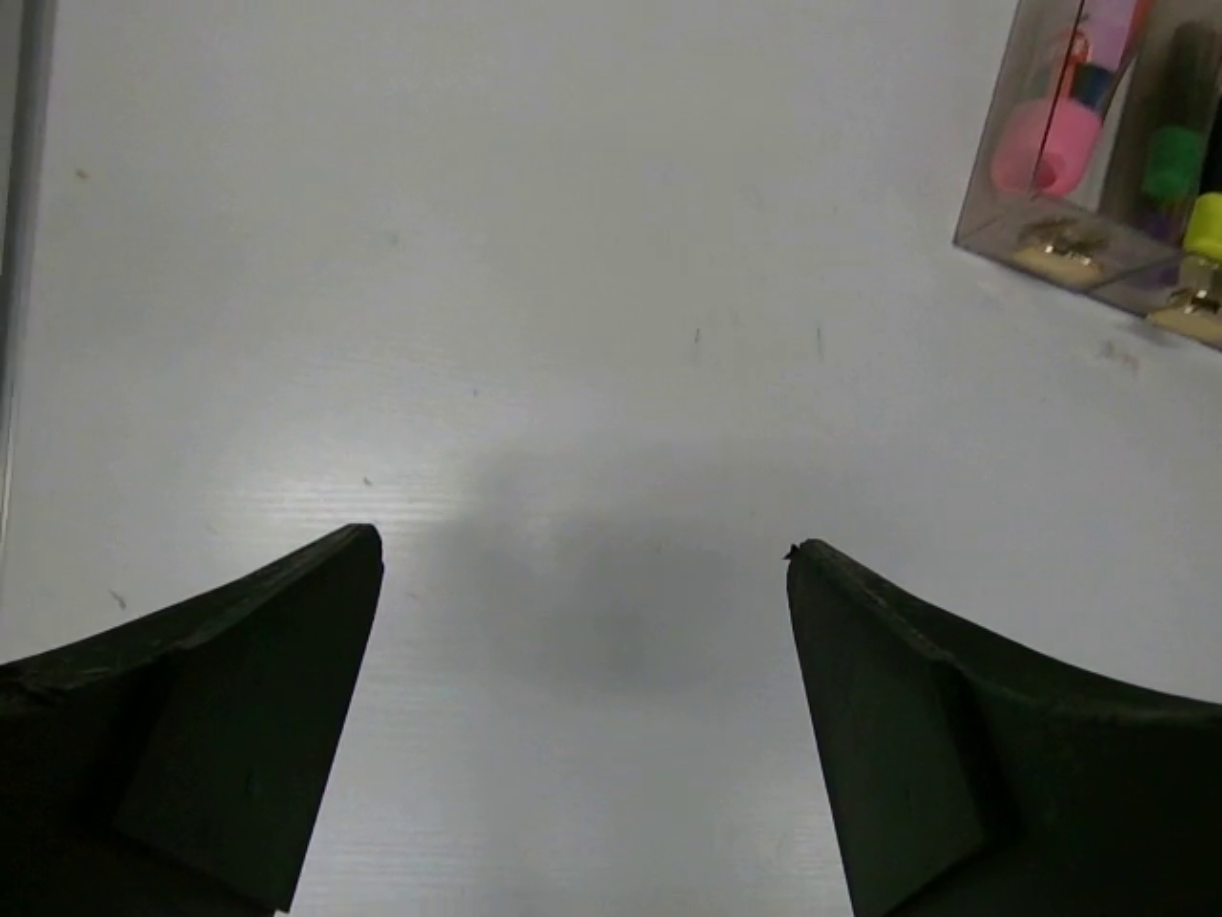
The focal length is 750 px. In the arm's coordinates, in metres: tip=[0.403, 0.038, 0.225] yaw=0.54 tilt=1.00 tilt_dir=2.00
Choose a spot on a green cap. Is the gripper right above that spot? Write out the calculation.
Green cap: at (1177, 148)
Going straight down, the gripper lands at: (524, 548)
Gap right in the image ≈ 0.328 m
Gap up in the image ≈ 0.205 m
Image right, in the arm's axes = (cos(yaw), sin(yaw)) = (cos(0.54), sin(0.54)) = (0.858, 0.514)
Image up, in the arm's axes = (-sin(yaw), cos(yaw)) = (-0.514, 0.858)
Move = gap right × image right + gap up × image up = 0.328 × (0.858, 0.514) + 0.205 × (-0.514, 0.858) = (0.176, 0.344) m
New position = tip + move = (0.403, 0.038) + (0.176, 0.344) = (0.579, 0.382) m
Length of the move = √(0.176² + 0.344²) = 0.386 m
Lined up (within 0.02 m)? 0.386 ≥ 0.02, so no
